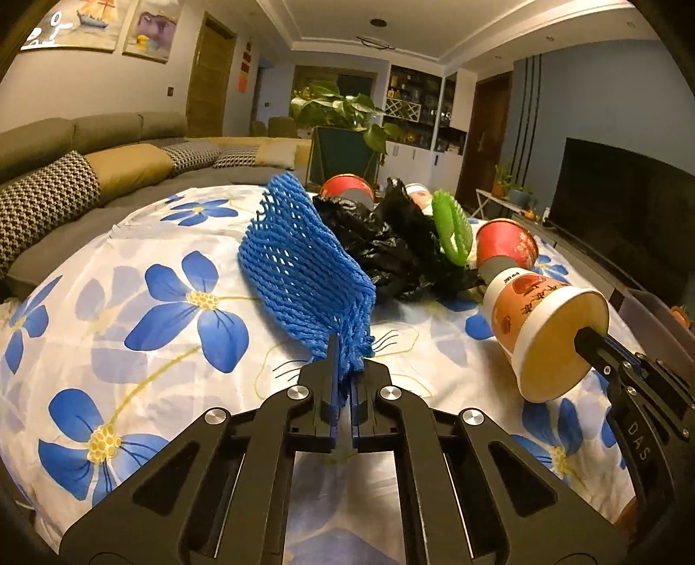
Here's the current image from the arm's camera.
### Compute the depth of the surface at column 488, row 124 in camera coordinates. [m] Return JSON.
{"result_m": 3.1}

### How far into the scene is the surface at column 460, row 221, counting from the camera? [m] Return JSON.
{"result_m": 0.2}

### Would you say the surface at column 157, row 272 sits under 0.1 m away from the camera? Return JSON.
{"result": false}

### Can you tell me which is farther away, the surface at column 424, row 146 or the surface at column 381, row 213? Return JSON.
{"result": "surface at column 424, row 146"}

### Nearer to camera: the surface at column 559, row 168, or the surface at column 194, row 104? Return JSON.
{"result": "surface at column 559, row 168"}

